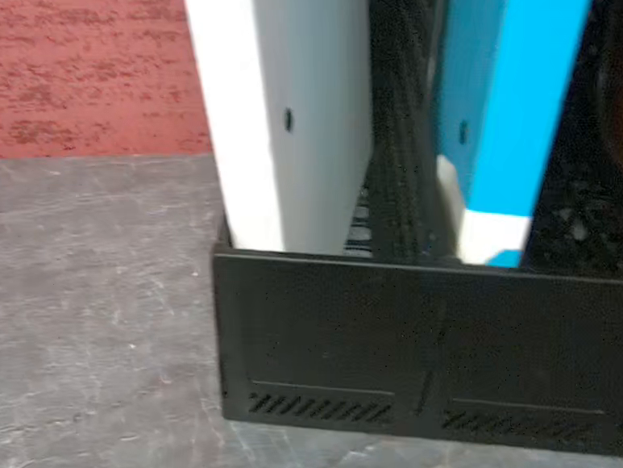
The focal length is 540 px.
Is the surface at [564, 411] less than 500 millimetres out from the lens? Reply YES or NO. YES
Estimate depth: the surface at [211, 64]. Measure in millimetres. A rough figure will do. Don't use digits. one hundred seventy-four millimetres
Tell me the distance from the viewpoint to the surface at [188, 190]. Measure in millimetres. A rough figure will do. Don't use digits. three hundred ninety-two millimetres
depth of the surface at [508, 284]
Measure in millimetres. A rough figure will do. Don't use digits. one hundred ninety-two millimetres
